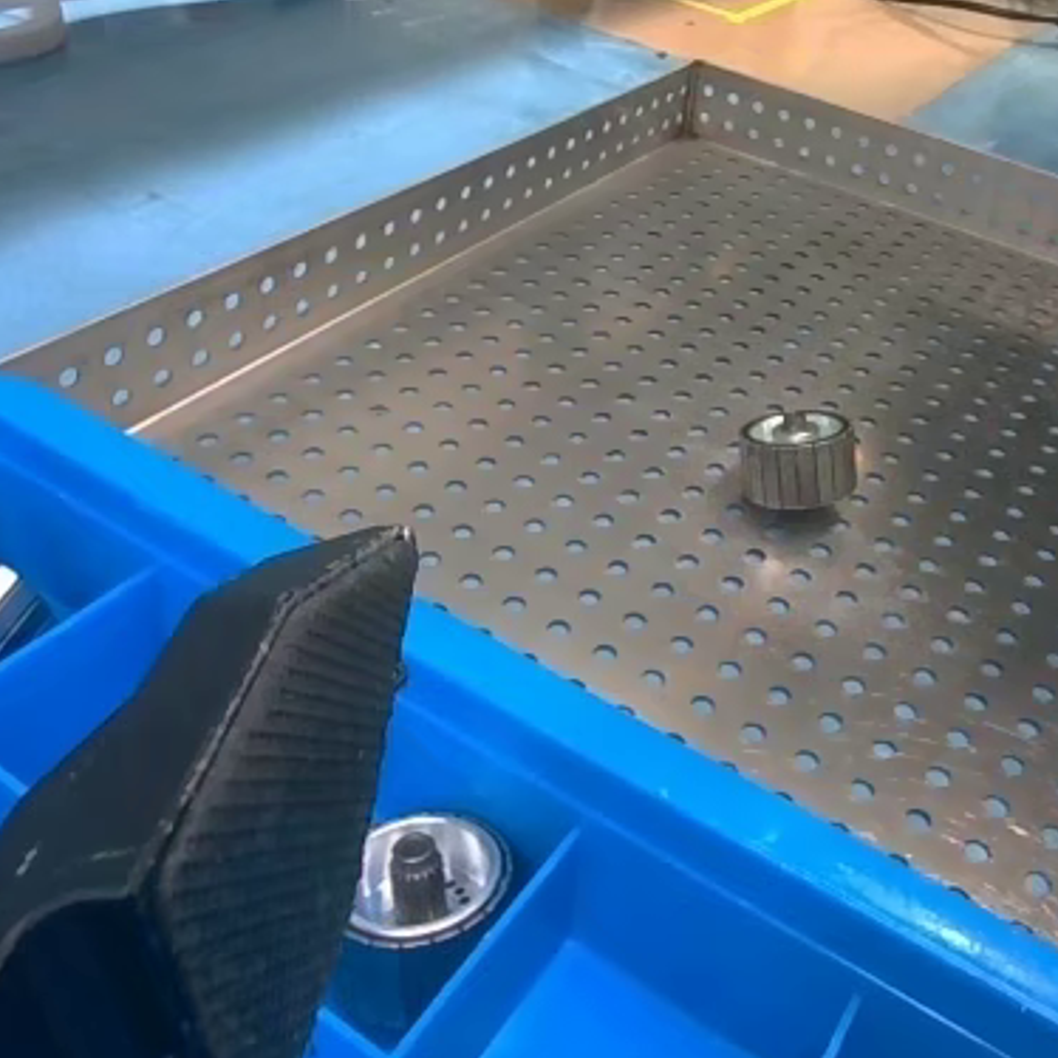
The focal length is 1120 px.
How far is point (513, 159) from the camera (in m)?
0.465
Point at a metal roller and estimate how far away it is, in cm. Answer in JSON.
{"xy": [799, 462], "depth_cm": 33.0}
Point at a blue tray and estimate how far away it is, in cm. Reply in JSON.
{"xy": [705, 963], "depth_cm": 19.8}
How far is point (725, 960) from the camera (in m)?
0.194
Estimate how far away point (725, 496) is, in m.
0.348
